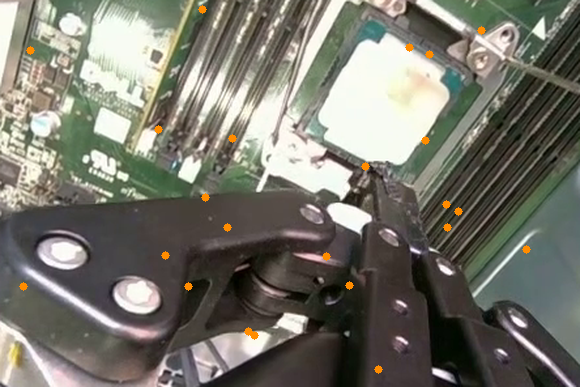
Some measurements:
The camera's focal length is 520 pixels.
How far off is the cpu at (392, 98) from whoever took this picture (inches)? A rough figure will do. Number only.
8
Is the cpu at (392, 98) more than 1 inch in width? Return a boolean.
True
